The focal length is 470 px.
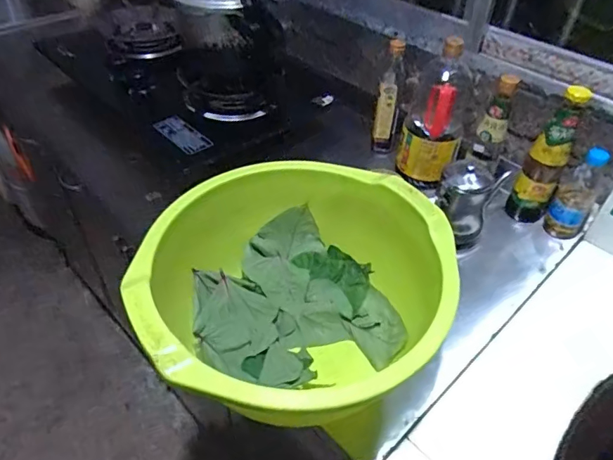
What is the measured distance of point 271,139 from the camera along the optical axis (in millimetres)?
1029

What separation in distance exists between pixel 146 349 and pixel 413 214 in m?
0.496

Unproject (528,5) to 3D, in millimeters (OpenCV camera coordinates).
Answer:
(414, -418, 873)

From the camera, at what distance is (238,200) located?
69.7 centimetres

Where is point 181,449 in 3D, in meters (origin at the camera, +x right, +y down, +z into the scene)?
(-0.341, 0.601, 1.280)

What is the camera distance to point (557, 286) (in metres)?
0.819

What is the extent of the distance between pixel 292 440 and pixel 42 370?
871 mm

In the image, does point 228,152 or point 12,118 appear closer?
point 228,152

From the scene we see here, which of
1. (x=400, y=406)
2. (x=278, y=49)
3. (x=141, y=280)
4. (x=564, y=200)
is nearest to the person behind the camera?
(x=141, y=280)

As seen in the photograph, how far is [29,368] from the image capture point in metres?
1.505

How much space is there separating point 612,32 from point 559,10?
100mm

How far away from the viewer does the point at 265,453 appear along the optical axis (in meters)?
1.208

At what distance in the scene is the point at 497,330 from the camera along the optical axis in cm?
74.5

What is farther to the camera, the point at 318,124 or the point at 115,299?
the point at 115,299

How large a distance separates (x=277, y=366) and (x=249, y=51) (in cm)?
62.9

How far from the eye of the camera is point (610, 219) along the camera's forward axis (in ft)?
2.817

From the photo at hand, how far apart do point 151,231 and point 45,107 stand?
0.967 meters

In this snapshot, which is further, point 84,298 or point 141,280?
point 84,298

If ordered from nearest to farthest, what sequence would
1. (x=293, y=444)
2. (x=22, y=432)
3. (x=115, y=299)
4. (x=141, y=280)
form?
(x=141, y=280), (x=293, y=444), (x=22, y=432), (x=115, y=299)

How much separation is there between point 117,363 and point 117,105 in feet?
2.697

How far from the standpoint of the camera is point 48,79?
1256 millimetres

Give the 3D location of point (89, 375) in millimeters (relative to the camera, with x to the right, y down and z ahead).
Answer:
(-693, 464, 1494)

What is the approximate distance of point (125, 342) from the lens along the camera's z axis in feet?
5.121
